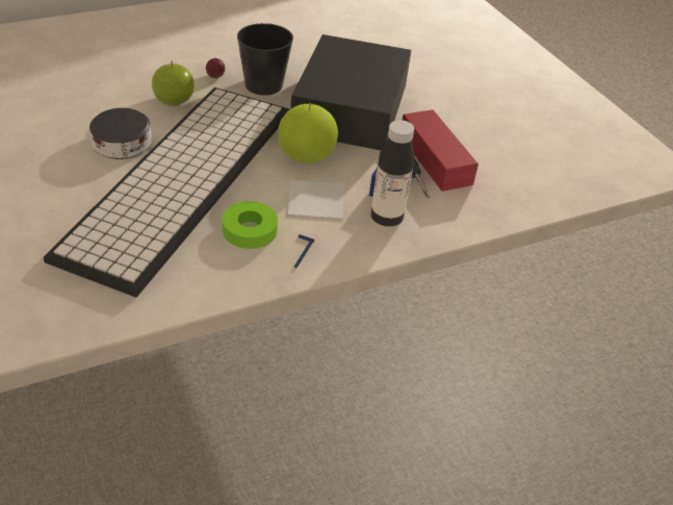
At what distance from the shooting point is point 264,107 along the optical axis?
1233 millimetres

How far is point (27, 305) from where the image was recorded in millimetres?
926

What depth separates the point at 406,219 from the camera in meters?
1.095

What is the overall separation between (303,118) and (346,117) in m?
0.087

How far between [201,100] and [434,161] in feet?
1.211

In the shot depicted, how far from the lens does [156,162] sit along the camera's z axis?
3.657ft

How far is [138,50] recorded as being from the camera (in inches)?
53.56

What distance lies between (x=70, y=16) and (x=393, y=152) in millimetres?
745

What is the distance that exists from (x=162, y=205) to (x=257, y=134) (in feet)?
0.668

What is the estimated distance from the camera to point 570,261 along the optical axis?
7.176 ft

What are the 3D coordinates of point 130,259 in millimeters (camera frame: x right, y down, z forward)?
(-247, 9, 971)

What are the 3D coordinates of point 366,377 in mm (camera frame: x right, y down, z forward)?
(67, 280, 1843)

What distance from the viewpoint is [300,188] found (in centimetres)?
112.0

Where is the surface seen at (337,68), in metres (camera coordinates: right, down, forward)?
(0.001, -0.278, 1.241)

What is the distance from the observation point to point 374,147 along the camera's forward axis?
1.203m

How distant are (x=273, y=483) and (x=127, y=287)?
808mm

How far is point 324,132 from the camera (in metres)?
1.120

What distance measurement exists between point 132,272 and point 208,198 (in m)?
0.166
